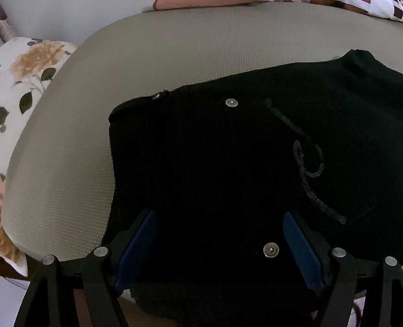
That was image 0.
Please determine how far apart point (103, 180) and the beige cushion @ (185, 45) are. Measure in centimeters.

23.0 cm

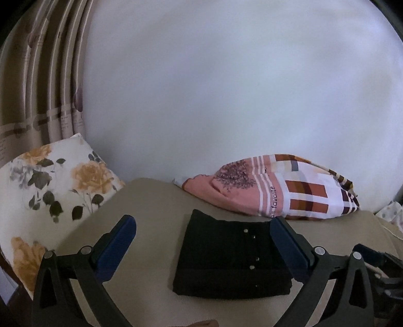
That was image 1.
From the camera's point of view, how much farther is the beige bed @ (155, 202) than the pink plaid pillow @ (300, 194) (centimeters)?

9.0 cm

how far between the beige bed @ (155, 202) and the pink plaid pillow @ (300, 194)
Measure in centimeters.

48.2 cm

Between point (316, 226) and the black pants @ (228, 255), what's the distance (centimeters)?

33.5 cm

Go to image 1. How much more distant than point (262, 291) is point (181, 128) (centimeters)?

43.3 cm

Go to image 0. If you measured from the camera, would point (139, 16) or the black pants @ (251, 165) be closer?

the black pants @ (251, 165)

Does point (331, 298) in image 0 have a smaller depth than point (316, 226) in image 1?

yes

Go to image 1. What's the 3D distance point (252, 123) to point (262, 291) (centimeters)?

55.1 cm

